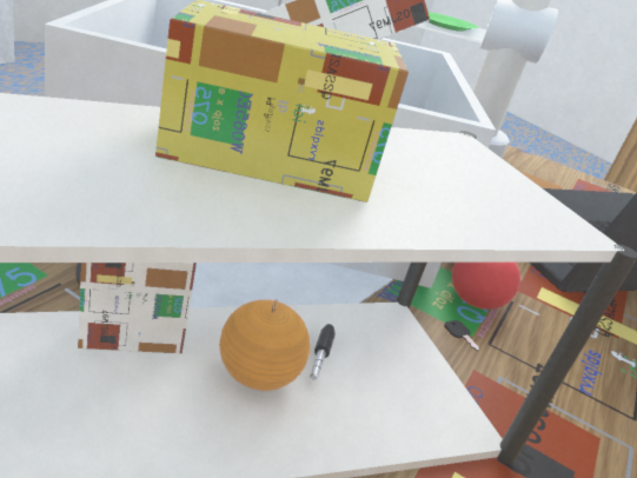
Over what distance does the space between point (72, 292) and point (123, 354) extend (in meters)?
0.090

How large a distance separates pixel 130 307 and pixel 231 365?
0.080 metres

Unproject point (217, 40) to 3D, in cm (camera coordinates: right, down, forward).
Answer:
(-4.9, -9.6, 27.8)

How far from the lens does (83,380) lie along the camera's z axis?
38.4 centimetres

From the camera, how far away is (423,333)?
1.711 feet

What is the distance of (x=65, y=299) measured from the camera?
0.457 metres

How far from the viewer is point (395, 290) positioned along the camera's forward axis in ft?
1.916

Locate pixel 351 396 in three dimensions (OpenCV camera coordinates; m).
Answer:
(0.023, 0.115, 0.435)

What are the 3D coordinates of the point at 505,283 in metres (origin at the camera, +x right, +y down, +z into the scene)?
(0.172, 0.040, 0.559)

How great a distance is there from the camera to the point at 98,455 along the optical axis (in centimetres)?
34.1

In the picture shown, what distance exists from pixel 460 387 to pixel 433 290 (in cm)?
14.4

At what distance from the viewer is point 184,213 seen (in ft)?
0.876

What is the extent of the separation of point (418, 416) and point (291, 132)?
0.795 ft

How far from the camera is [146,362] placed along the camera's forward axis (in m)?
0.412

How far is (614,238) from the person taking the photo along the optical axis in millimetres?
609

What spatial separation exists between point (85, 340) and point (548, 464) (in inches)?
13.41

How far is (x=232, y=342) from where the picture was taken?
390mm
